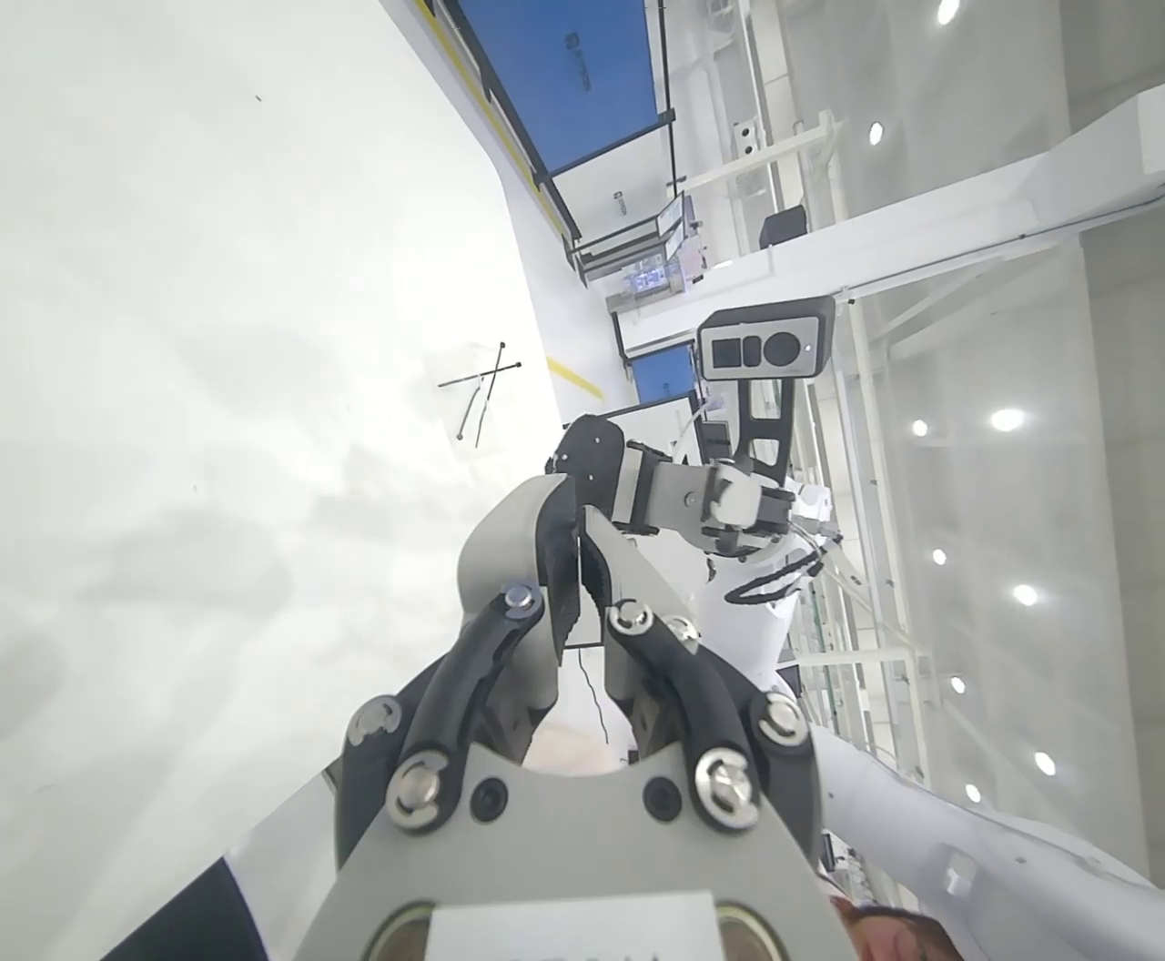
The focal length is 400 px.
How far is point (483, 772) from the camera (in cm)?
6.1
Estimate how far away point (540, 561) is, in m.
0.095
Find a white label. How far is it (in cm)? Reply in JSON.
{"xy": [644, 925], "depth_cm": 4.6}
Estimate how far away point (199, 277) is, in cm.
18.3
